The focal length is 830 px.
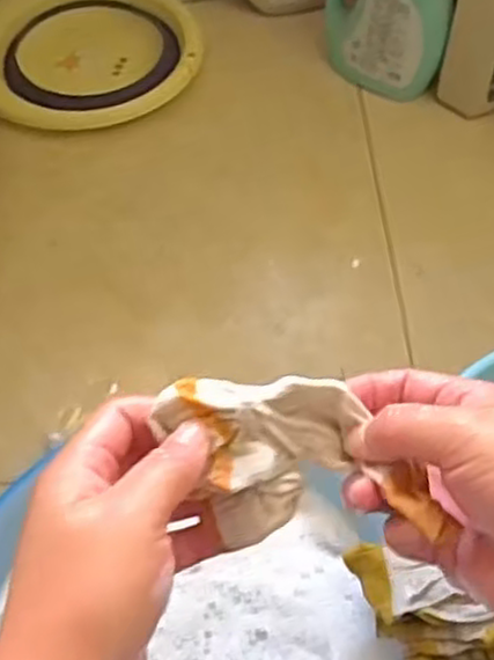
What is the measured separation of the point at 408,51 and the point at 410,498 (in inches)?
35.48

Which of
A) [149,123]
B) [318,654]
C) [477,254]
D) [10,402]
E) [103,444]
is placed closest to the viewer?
[103,444]

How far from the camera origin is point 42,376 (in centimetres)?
87.2

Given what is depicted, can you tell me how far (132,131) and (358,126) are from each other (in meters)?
0.298

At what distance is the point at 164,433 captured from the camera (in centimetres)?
31.7

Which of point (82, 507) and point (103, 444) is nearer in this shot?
point (82, 507)

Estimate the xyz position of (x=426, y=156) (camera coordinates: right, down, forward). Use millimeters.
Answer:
(235, -227, 1078)

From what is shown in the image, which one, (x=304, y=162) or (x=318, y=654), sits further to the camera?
(x=304, y=162)

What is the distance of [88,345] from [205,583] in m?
0.311

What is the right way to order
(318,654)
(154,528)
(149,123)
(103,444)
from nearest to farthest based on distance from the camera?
(154,528), (103,444), (318,654), (149,123)

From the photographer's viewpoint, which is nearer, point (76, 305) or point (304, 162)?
point (76, 305)

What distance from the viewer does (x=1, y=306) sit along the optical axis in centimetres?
89.8

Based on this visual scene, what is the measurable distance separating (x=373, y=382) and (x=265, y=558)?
39.3 centimetres

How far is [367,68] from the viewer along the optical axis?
3.630 ft

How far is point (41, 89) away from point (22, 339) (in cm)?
41.0

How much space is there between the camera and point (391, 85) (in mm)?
1108

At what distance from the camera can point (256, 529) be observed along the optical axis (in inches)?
12.58

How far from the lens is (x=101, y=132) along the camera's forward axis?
109.3 centimetres

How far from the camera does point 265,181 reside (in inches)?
39.87

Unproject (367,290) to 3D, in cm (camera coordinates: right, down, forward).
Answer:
(13.9, -4.6, 95.2)

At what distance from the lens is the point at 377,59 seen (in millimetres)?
1089

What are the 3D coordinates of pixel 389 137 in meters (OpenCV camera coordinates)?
(0.189, -0.256, 1.090)

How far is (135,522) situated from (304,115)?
887 millimetres
